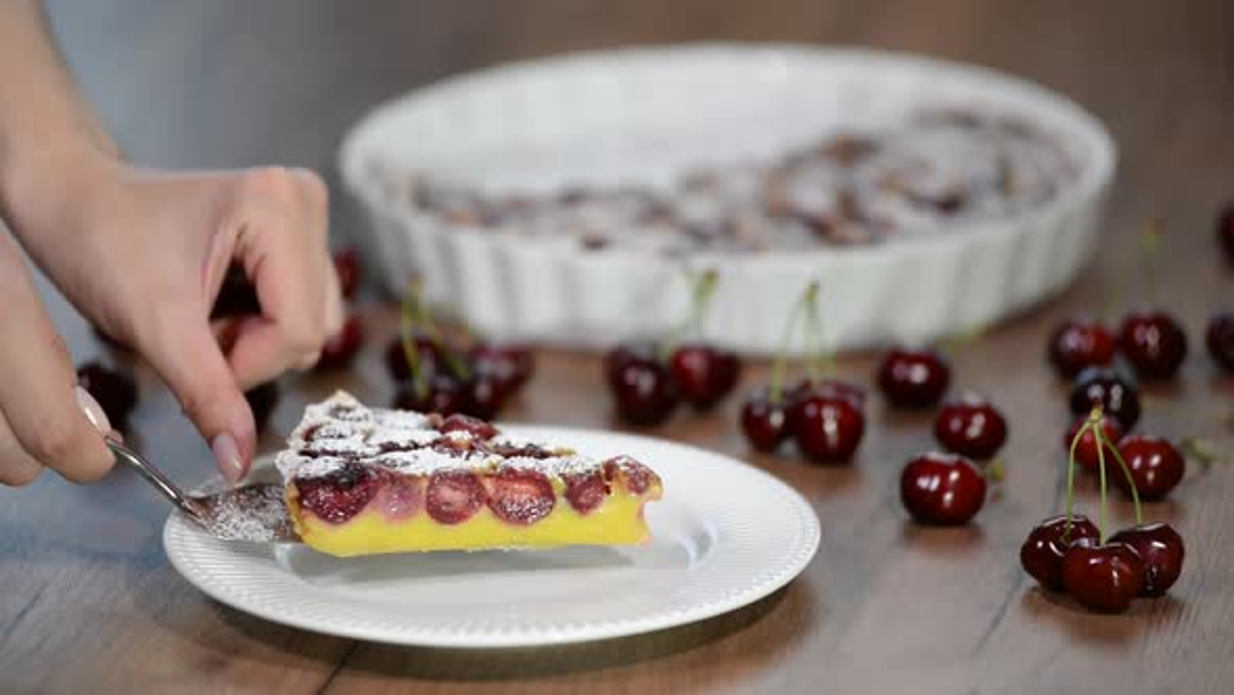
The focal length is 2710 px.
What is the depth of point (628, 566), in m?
0.798
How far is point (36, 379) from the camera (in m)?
0.772
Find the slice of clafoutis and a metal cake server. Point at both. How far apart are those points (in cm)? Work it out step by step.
Slice of clafoutis: pixel (452, 484), depth: about 77.6 cm
Metal cake server: pixel (222, 505), depth: about 80.1 cm
Offset across the image: about 7.0 cm
Depth offset = 80.1 - 77.6 = 2.5 cm
Straight-line distance = sqrt(offset across the image^2 + depth offset^2) = sqrt(7.0^2 + 2.5^2) = 7.4 cm
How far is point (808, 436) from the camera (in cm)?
92.2
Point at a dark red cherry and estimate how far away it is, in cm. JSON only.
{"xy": [1103, 574], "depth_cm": 79.4}
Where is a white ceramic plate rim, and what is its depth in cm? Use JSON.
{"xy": [553, 635], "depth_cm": 73.1}
